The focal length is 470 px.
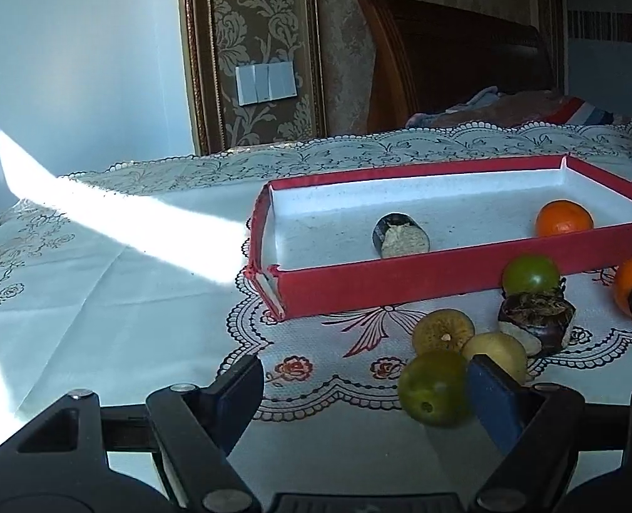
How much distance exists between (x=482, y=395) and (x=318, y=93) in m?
1.153

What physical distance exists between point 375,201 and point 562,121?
1.429 m

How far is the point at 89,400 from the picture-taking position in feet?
0.296

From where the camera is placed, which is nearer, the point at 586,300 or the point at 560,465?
the point at 560,465

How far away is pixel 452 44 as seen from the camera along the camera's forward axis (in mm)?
1544

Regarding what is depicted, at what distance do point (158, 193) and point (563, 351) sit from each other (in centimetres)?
48.5

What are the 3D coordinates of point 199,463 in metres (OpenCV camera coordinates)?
(-0.020, 0.035, 0.072)

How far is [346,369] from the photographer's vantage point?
22.5cm

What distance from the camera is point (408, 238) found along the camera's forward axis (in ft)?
0.965

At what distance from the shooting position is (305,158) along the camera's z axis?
656mm

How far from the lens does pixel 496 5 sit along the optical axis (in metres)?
2.010

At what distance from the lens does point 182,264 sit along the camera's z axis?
35.5 centimetres

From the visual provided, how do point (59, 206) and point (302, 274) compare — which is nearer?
point (302, 274)

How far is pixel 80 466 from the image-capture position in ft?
0.213

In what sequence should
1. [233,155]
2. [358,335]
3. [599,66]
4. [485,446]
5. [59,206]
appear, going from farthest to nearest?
[599,66]
[233,155]
[59,206]
[358,335]
[485,446]

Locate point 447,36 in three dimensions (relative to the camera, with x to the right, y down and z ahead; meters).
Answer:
(0.459, -0.799, 1.517)

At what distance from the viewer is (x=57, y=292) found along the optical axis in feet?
1.069

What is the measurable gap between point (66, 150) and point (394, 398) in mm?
842

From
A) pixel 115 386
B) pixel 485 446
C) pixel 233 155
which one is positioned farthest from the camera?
pixel 233 155

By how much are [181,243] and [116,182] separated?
1.052 feet

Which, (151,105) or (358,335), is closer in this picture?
(358,335)

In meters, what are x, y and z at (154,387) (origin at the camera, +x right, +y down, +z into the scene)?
(-0.083, 0.066, 0.221)

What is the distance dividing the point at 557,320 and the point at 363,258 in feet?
0.522
